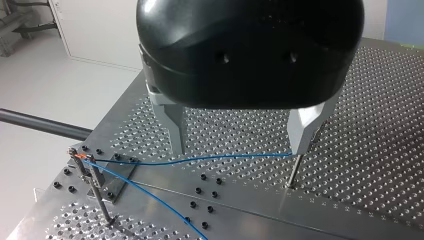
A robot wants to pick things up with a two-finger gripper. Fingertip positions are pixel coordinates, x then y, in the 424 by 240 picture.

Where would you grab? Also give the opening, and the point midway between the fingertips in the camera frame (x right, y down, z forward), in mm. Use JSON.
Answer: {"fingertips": [[76, 184], [100, 158]], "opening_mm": 47, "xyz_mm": [-166, 58, 403]}

